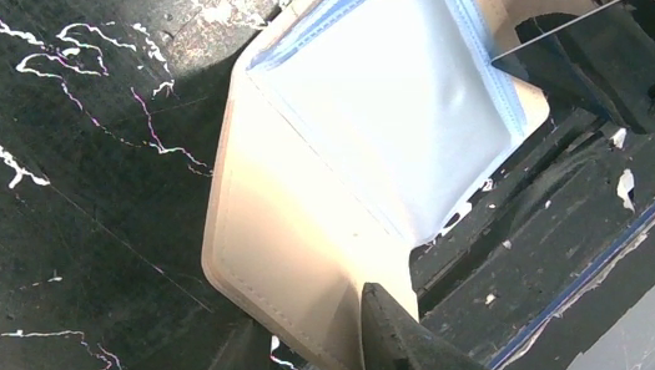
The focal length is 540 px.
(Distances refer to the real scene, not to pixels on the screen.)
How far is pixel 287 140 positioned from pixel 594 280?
21.0 centimetres

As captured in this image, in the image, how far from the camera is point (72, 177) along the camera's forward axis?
0.502 ft

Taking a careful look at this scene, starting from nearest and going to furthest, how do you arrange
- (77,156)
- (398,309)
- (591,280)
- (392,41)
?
(398,309)
(77,156)
(392,41)
(591,280)

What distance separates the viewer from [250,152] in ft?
0.46

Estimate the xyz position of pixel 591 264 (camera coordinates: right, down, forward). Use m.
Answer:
(0.140, 0.042, 0.283)

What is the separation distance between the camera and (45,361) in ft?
0.56

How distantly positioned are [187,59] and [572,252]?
214 millimetres

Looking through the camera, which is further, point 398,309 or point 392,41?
point 392,41

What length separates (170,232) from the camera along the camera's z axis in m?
0.17

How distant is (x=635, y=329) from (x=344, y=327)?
271mm

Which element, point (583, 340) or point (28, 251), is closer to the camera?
point (28, 251)

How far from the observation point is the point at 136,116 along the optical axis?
155 mm

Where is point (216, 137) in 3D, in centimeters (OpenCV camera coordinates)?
(-3.4, -1.4, 16.8)

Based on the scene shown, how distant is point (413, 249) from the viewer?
0.732ft

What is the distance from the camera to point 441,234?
0.747ft

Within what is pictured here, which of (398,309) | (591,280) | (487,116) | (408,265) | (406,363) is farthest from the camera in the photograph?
(591,280)

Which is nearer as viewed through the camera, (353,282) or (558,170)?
(353,282)

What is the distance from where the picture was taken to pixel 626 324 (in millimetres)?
321

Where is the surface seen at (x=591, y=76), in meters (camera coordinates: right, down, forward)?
(0.088, -0.036, 0.184)

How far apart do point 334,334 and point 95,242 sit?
0.08 meters

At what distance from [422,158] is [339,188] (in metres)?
0.04

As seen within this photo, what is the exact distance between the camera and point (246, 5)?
6.19 inches

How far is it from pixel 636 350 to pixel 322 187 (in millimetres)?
286
